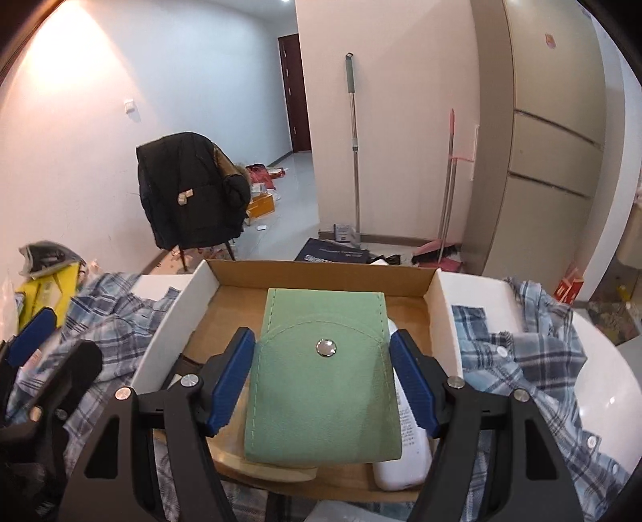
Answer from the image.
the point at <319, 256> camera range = 5.0 feet
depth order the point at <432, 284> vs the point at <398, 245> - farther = The point at <398, 245>
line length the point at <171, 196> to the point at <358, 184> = 3.5 feet
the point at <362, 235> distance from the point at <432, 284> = 4.6 feet
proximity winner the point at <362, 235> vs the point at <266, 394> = The point at <266, 394>
